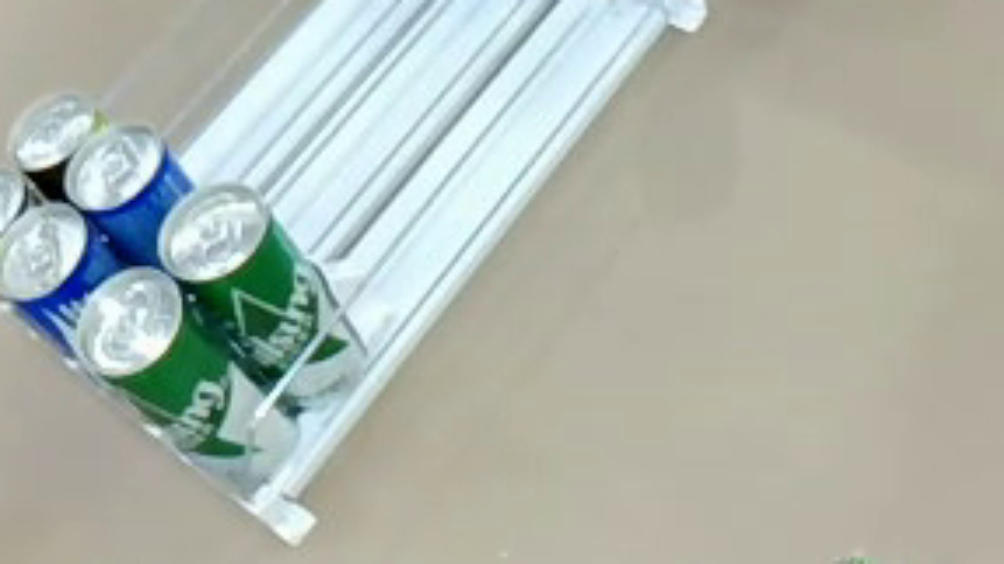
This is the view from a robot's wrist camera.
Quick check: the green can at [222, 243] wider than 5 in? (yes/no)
No
